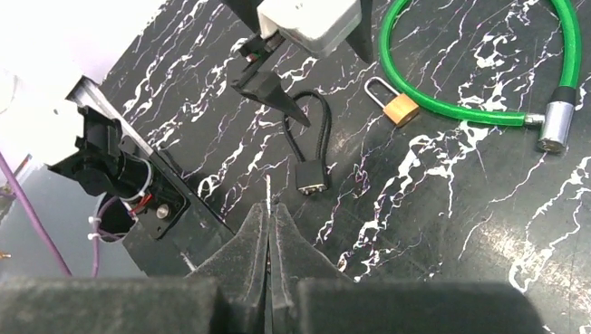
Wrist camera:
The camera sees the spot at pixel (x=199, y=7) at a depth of 67 cm.
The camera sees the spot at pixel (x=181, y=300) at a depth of 3 cm.
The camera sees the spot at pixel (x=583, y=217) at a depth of 33 cm.
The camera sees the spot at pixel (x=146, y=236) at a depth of 53 cm.
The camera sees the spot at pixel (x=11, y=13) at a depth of 61 cm.
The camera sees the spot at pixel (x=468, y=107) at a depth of 41 cm.
